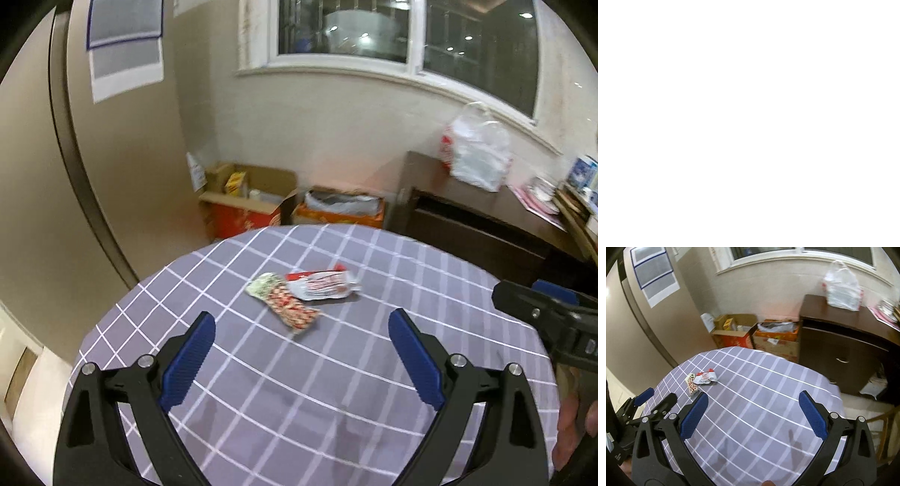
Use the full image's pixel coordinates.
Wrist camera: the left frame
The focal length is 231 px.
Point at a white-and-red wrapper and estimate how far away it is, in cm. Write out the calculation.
Position in the image: (324, 286)
Edges: (288, 287), (358, 283)
Span in pixels = sqrt((358 - 288)^2 + (287 - 283)^2) = 70 px
Actual span ≈ 6.9 cm
Depth = focal length * actual span / span in pixels = 231 * 6.9 / 70 = 22.8 cm
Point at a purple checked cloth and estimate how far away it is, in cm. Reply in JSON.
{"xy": [336, 392], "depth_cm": 15.3}
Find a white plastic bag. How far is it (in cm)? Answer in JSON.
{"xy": [479, 157], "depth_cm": 56.1}
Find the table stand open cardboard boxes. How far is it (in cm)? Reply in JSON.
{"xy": [243, 210], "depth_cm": 105.2}
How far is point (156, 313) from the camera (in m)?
0.196
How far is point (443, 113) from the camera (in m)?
0.677
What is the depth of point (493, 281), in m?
0.233
